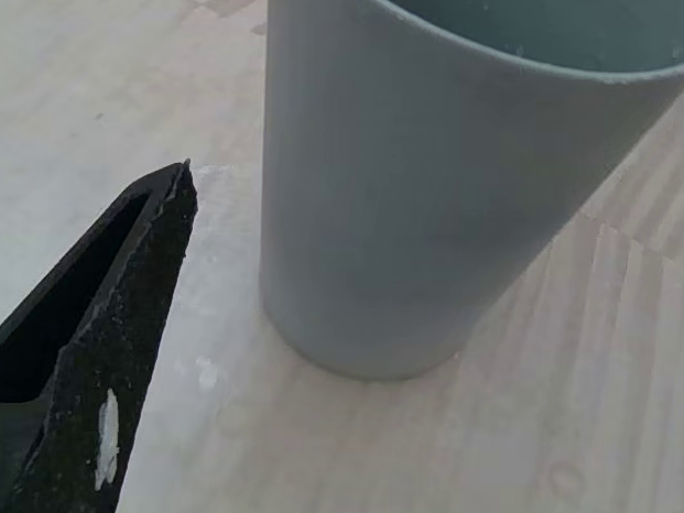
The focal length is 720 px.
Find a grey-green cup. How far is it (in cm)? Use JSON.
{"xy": [507, 6], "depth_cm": 16.1}
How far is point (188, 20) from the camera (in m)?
0.250
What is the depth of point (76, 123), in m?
0.211
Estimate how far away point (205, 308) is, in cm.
18.4
